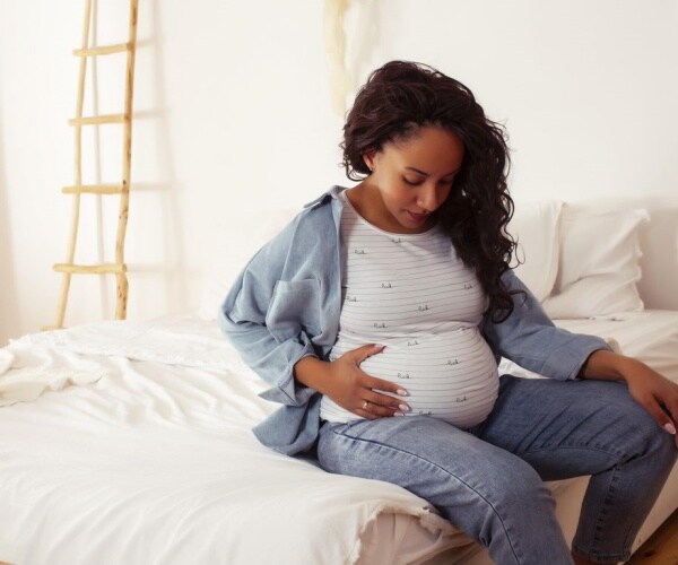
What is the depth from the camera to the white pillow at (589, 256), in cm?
235.0
